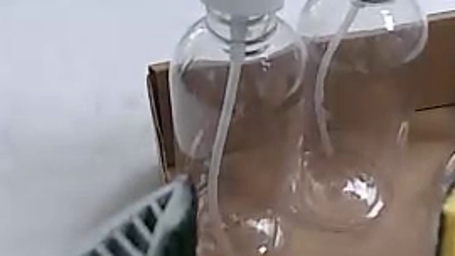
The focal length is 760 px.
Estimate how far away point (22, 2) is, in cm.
39.5
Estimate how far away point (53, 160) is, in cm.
32.0
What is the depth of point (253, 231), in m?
0.27
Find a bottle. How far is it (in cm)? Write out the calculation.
Pixel: (240, 58)
Edge pixels: (176, 53), (304, 61)
Apparent size = sqrt((304 - 176)**2 + (61 - 53)**2) = 128 px
Real size ~ 3.8 cm
Depth = focal length * real size / apparent size = 760 * 3.8 / 128 = 22.6 cm
